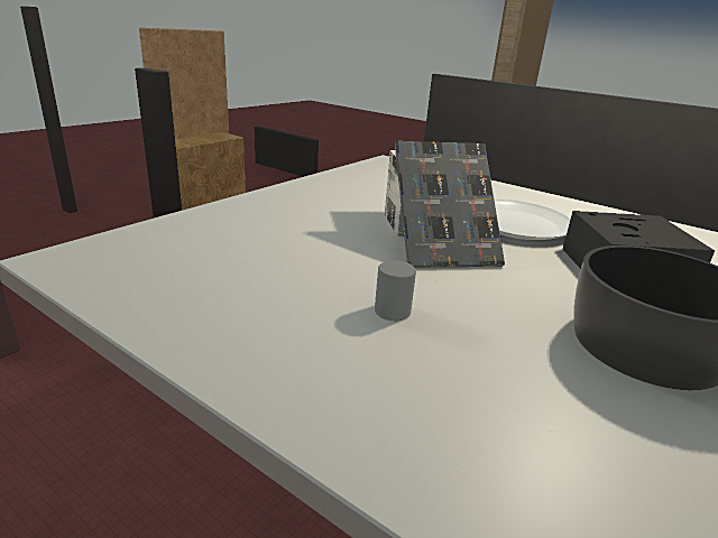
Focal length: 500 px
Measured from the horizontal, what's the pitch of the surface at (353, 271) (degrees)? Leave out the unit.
0
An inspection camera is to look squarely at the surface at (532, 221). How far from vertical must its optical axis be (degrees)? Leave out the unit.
0
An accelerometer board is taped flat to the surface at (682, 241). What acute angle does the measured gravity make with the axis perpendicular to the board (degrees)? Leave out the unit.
0
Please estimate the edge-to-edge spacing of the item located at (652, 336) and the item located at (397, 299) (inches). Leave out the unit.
6.5
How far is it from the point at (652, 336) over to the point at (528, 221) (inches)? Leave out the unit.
16.4
